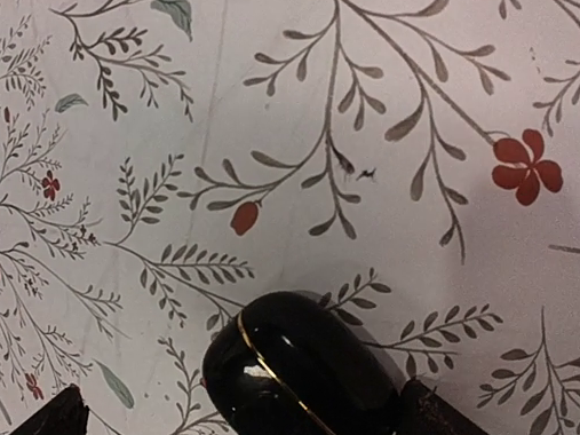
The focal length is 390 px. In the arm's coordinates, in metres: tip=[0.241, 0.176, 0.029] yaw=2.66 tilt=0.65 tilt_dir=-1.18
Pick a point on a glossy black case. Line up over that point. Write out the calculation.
Glossy black case: pixel (299, 388)
Spot straight below the gripper: (241, 408)
Gap right in the image: about 0.015 m
Gap up in the image: about 0.009 m
Image right, in the arm's axes = (cos(yaw), sin(yaw)) = (cos(2.66), sin(2.66)) = (-0.886, 0.463)
Image up, in the arm's axes = (-sin(yaw), cos(yaw)) = (-0.463, -0.886)
Move = gap right * image right + gap up * image up = 0.015 * (-0.886, 0.463) + 0.009 * (-0.463, -0.886) = (-0.017, -0.001) m
Target = tip + move = (0.241, 0.176) + (-0.017, -0.001) = (0.224, 0.175) m
Length of the move = sqrt((-0.017)^2 + (-0.001)^2) = 0.017 m
Lined up before moving (within 0.02 m)? 0.017 < 0.02, so yes
